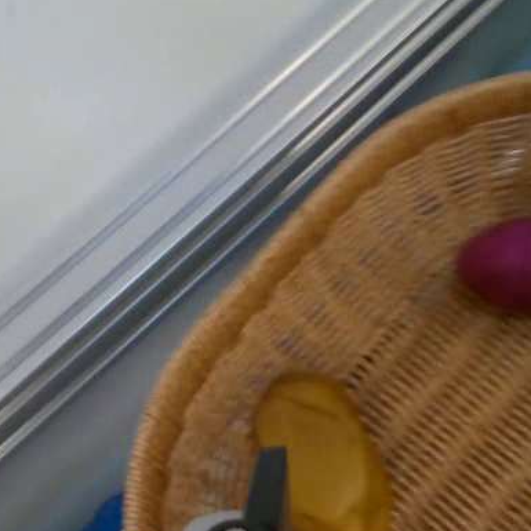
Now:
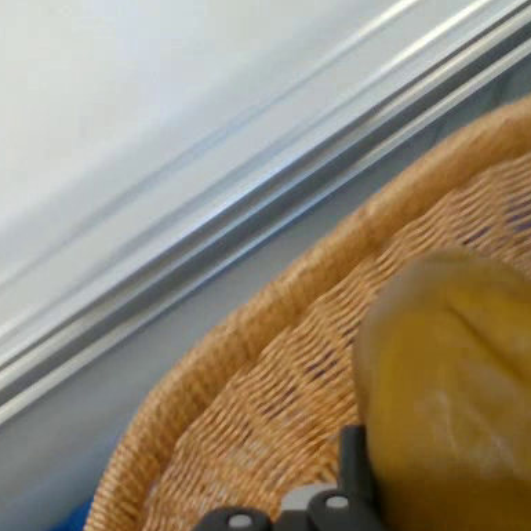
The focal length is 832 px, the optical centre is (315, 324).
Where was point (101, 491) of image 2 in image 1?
[134, 453]
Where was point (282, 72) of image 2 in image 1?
[211, 127]
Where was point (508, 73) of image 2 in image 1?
[396, 106]
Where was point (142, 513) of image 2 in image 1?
[168, 472]
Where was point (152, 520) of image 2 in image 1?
[176, 478]
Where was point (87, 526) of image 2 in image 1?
[128, 481]
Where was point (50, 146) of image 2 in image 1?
[24, 212]
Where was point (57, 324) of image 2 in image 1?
[51, 360]
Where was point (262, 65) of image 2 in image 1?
[194, 123]
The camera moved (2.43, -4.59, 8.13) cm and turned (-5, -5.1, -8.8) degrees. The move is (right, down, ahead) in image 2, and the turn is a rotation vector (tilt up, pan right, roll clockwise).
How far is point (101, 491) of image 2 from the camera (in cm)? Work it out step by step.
Same point in image 1: (134, 453)
Lens distortion: small
With the camera's turn undone = (134, 453) rotated by (5, 5.1, 8.8) degrees = (200, 355)
Disparity in y = 355 − 491 = -136 px
Pixels from centre = 355 − 324 = 31 px
Depth = (focal length × move down − pixels from centre × move ahead) / disparity = (832 × (-4.59) − 31 × 8.13) / (-136) = (-3818.88 − 252.03) / (-136) = -4070.91 / (-136) = 29.9 cm
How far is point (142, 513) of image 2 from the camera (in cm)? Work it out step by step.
Same point in image 1: (168, 472)
Lens distortion: small
With the camera's turn undone = (168, 472) rotated by (5, 5.1, 8.8) degrees = (229, 379)
Disparity in y = 379 − 513 = -134 px
Pixels from centre = 379 − 324 = 55 px
Depth = (focal length × move down − pixels from centre × move ahead) / disparity = (832 × (-4.59) − 55 × 8.13) / (-134) = (-3818.88 − 447.15) / (-134) = -4266.03 / (-134) = 31.8 cm
